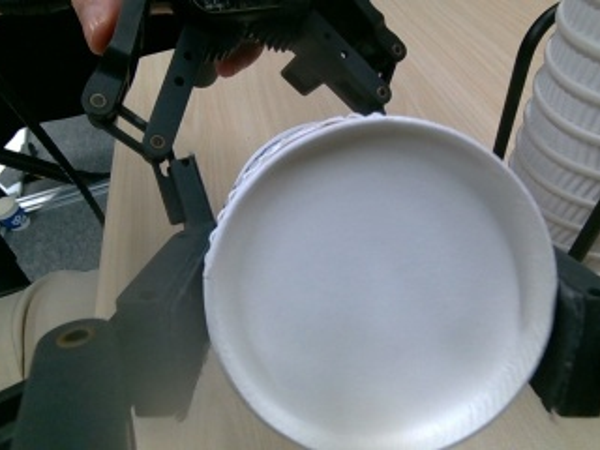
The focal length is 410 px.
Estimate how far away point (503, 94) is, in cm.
34.7
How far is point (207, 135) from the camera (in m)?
0.363
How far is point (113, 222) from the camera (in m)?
0.307
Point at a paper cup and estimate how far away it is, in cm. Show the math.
Pixel: (381, 274)
Endpoints: (205, 283), (554, 283)
Size in the image = 554 - 205 = 349 px
Actual size: about 6.3 cm
Depth = focal length * actual size / size in the image = 410 * 6.3 / 349 = 7.4 cm
